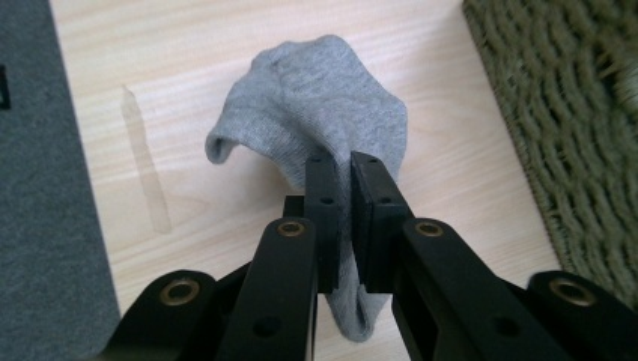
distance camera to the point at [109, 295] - 710mm
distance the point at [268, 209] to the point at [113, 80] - 118mm
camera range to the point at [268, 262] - 65mm
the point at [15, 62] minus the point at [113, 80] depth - 575mm
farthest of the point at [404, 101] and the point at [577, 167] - the point at [404, 101]
